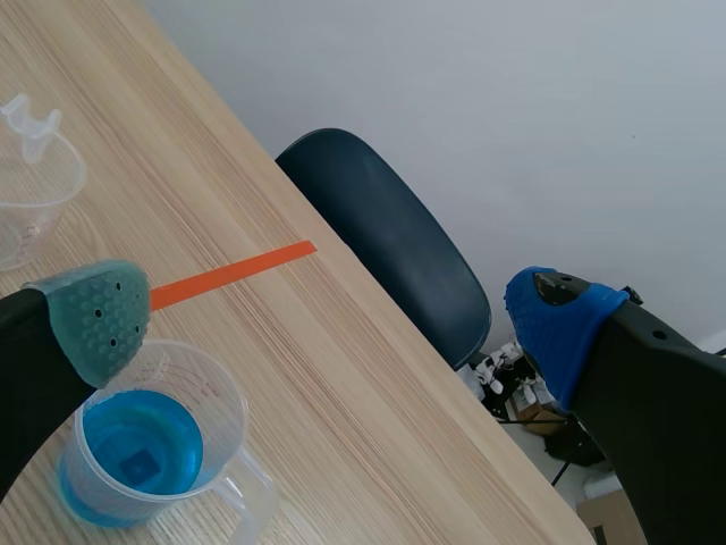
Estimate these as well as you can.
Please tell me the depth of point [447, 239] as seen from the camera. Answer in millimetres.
Approx. 702 millimetres.

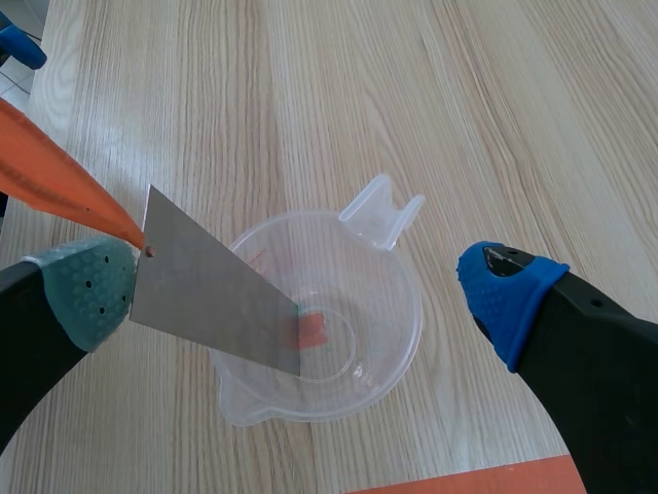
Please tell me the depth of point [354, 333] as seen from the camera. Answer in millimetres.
Approx. 259 millimetres.

